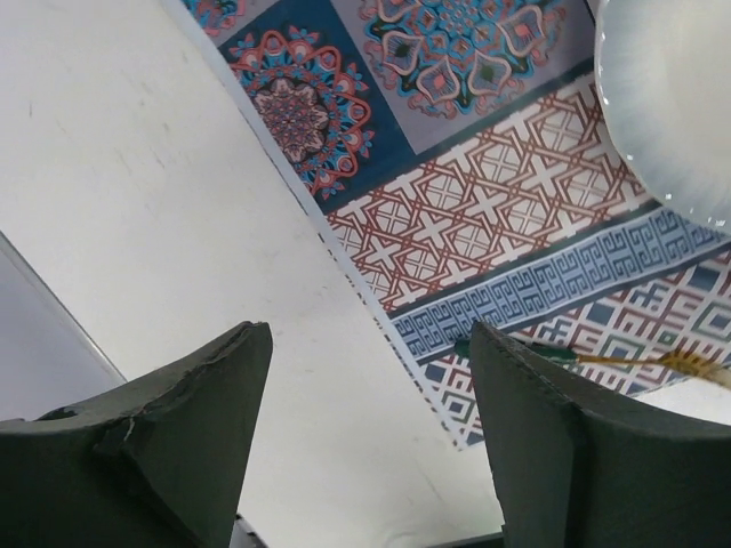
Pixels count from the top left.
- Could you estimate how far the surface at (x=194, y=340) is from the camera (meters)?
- Approx. 0.378 m
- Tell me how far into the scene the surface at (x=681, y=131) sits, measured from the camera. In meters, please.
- Approx. 0.220 m
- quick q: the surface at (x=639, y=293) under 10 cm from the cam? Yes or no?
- No
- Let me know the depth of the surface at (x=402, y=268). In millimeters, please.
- Approx. 313 mm
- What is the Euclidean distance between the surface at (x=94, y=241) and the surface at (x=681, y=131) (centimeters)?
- Approx. 40.1 cm
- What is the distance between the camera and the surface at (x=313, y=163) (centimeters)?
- Approx. 29.4 cm
